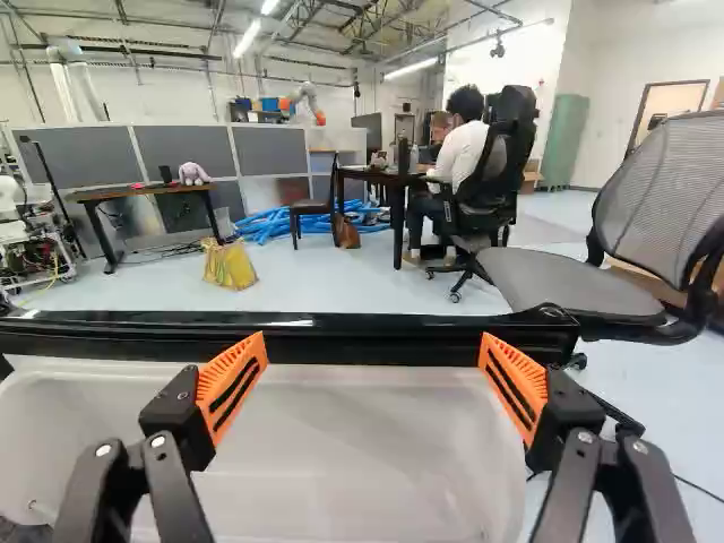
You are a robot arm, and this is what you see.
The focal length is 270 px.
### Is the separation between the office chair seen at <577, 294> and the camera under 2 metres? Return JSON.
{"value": true}

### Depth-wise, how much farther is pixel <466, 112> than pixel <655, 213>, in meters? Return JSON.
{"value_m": 0.98}

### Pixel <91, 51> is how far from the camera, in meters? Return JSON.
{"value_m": 4.92}

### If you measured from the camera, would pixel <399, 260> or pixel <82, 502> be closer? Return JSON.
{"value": "pixel <82, 502>"}

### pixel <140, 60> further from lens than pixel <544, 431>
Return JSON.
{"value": true}

